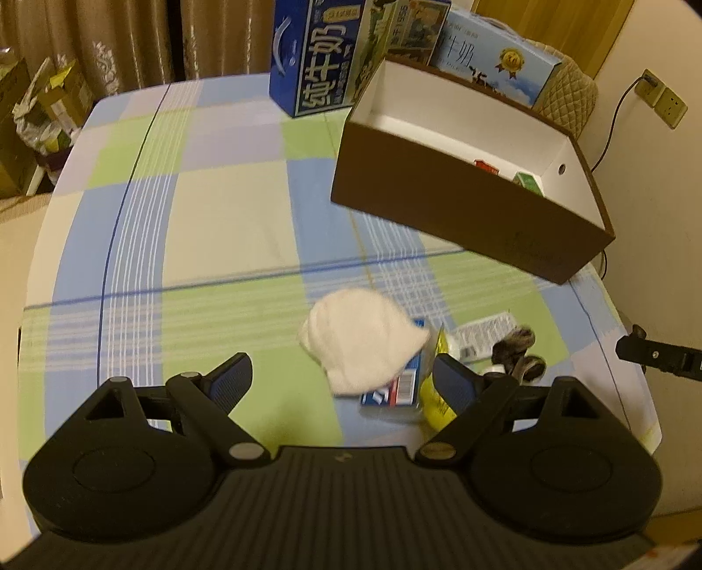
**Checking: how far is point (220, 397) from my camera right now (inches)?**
4.2 in.

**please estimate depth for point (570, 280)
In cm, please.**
39.4 cm.

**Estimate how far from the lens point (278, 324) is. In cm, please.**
30.0 cm.

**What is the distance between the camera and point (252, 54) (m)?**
1.175 m.

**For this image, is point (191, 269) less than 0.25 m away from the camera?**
No.

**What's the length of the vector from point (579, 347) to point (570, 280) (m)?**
0.107 m.

